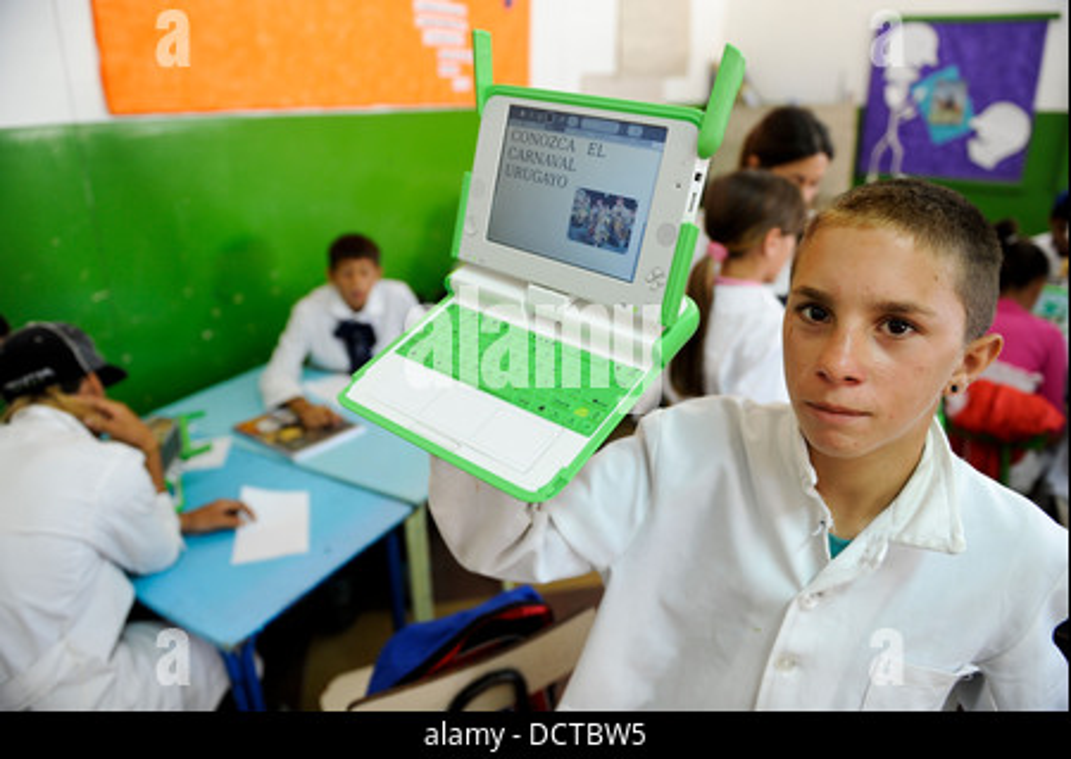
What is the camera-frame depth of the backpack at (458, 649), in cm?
120.6
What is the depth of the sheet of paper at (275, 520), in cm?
155.8
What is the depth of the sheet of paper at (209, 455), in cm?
183.7
